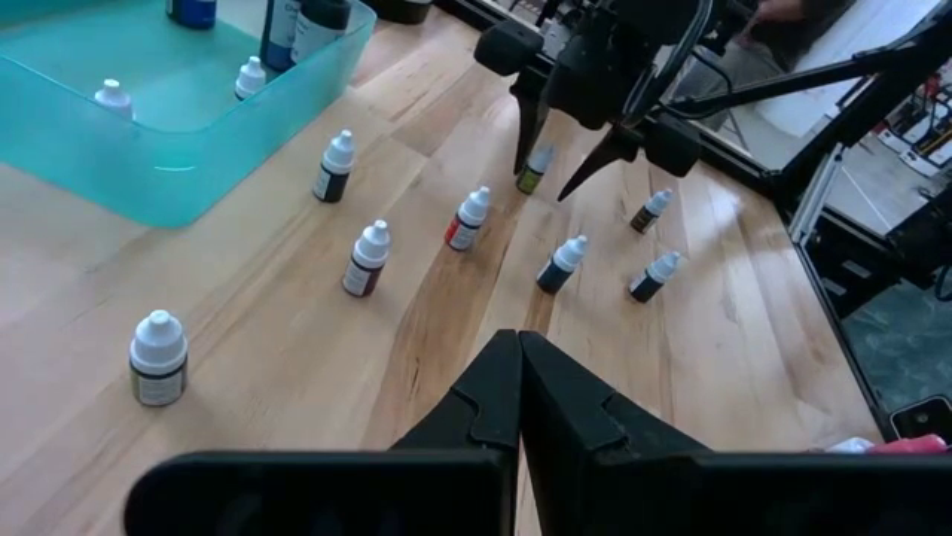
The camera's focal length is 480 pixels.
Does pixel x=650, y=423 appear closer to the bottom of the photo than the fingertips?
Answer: yes
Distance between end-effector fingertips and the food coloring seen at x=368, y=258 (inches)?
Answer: 6.3 inches
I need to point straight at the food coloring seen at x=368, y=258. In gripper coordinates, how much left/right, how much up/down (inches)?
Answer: 2.7 inches left, 0.9 inches down
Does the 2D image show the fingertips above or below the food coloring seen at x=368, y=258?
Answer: below
